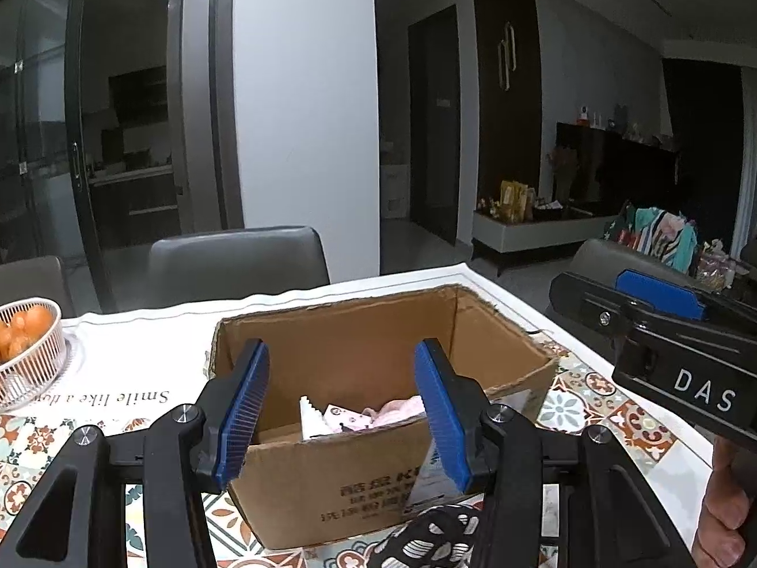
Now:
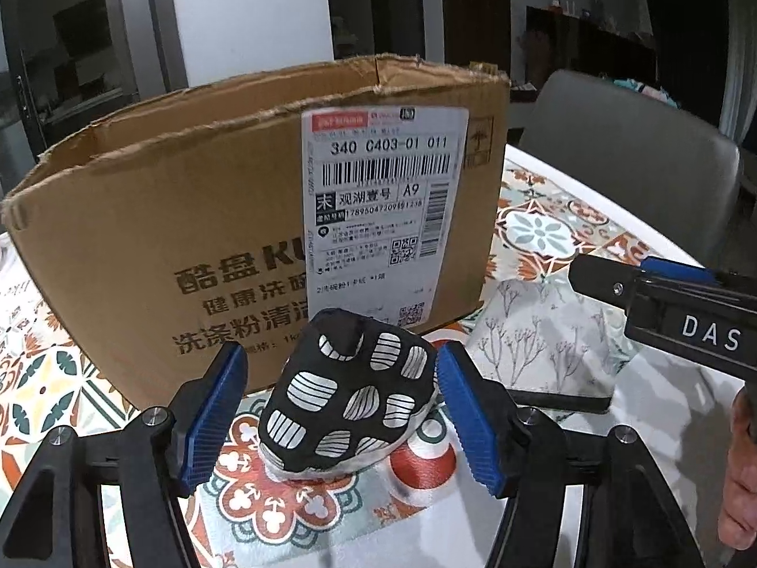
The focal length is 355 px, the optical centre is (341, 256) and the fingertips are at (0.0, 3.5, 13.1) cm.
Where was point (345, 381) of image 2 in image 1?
[438, 542]
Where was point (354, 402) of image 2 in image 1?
[438, 551]
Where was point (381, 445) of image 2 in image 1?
out of view
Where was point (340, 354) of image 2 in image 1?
[442, 531]
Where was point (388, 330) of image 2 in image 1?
[462, 512]
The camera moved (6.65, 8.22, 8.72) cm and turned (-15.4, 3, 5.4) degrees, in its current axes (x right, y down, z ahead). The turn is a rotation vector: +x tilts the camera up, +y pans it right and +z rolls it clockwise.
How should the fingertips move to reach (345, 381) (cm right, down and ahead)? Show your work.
Same point in image 1: (438, 542)
Lens distortion: too large to triangulate
Depth ≈ 12.9 cm
Right of the camera ≈ 0.2 cm
Down from the camera ≈ 4.8 cm
Offset = (right, down, depth) − fingertips = (0.2, 4.8, 12.9) − (0.0, 3.5, 13.1) = (0.2, 1.3, -0.2) cm
Would the fingertips close on that exact spot? maybe
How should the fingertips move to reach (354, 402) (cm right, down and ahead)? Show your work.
Same point in image 1: (438, 551)
Lens distortion: too large to triangulate
Depth ≈ 13.4 cm
Right of the camera ≈ 0.5 cm
Down from the camera ≈ 5.9 cm
Offset = (right, down, depth) − fingertips = (0.5, 5.9, 13.4) − (0.0, 3.5, 13.1) = (0.5, 2.4, 0.3) cm
Would the fingertips close on that exact spot? no
